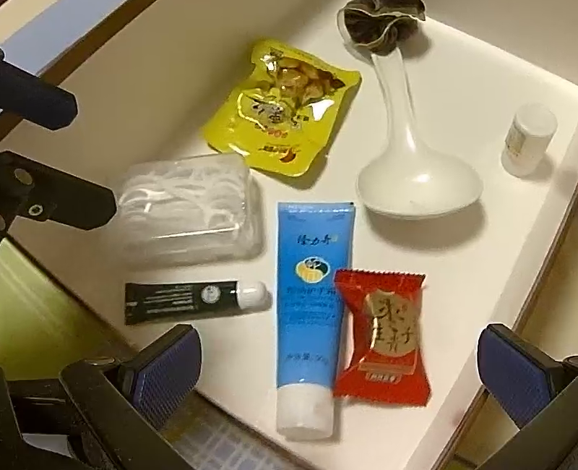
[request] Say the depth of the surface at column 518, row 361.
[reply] 108 millimetres.
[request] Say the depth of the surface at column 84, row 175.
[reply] 302 millimetres.
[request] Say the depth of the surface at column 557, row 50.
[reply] 348 millimetres.
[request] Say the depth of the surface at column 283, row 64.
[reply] 361 millimetres.
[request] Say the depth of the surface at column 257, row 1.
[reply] 355 millimetres.
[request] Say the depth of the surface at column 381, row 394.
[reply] 260 millimetres.
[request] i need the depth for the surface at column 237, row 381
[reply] 281 millimetres.
